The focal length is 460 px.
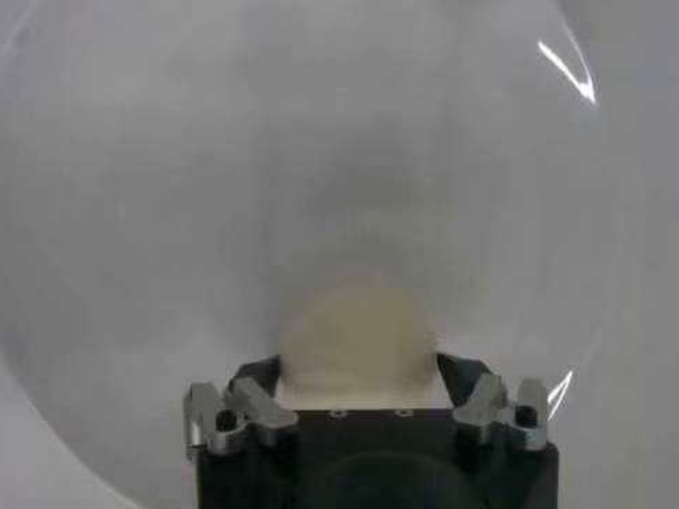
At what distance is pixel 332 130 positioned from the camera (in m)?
0.227

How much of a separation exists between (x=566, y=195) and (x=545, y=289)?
5.5 centimetres

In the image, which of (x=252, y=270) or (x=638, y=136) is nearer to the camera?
(x=252, y=270)

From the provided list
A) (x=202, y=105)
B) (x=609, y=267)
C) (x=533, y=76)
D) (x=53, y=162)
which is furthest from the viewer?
(x=609, y=267)

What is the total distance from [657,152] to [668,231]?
52 mm

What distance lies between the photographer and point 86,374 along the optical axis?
197 mm

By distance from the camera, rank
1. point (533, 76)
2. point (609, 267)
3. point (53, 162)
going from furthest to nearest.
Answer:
1. point (609, 267)
2. point (533, 76)
3. point (53, 162)

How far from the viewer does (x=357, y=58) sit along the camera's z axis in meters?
0.228

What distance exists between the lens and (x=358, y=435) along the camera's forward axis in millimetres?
151

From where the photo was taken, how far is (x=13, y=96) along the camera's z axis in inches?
6.94

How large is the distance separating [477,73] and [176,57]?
150 mm

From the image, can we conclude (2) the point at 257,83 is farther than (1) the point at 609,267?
No

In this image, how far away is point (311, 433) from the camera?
0.152 meters

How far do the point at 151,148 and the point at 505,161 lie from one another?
0.595 ft

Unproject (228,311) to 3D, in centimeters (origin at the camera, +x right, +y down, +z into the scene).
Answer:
(-5.3, 2.7, 21.7)

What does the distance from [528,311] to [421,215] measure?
89mm

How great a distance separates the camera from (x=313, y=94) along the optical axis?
0.223 metres

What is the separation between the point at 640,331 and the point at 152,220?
0.988 ft

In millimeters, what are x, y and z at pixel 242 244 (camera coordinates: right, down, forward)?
(-46, -5, 217)

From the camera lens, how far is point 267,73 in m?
0.216

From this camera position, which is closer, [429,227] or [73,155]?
[73,155]

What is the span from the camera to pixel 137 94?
0.654 ft

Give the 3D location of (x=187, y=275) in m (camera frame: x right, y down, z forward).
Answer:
(-0.071, 0.010, 0.211)
